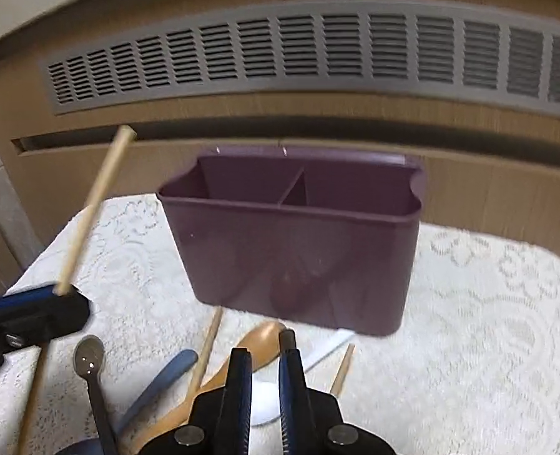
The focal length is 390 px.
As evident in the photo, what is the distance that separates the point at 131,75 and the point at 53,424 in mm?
342

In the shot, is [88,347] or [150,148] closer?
[88,347]

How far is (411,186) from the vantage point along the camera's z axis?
247 millimetres

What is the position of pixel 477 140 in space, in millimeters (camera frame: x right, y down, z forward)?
(173, -79, 301)

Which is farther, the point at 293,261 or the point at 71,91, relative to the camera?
the point at 71,91

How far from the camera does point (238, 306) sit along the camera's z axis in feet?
1.008

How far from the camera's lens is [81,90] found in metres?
0.395

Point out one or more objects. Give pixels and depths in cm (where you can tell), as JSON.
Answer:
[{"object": "white lace cloth", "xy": [486, 335]}, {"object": "caddy", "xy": [298, 248], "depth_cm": 24.6}, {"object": "white spoon", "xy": [266, 403], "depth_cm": 24.2}, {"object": "small metal spoon", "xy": [92, 366], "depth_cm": 27.4}, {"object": "wooden spoon", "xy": [252, 343]}, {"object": "grey vent grille", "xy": [329, 54], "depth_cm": 29.7}]

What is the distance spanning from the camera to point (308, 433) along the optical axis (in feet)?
0.262

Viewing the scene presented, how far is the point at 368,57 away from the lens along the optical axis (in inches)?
11.30

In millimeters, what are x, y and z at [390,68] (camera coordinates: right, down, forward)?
(91, -131, 287)

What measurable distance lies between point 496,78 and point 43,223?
0.689 meters

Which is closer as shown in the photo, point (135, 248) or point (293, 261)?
point (293, 261)

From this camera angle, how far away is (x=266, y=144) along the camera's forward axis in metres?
0.373

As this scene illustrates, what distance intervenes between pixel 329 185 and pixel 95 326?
0.241 m

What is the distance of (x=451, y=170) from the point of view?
32.0 centimetres

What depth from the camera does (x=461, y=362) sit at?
0.245 m

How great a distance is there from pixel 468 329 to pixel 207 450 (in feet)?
0.843
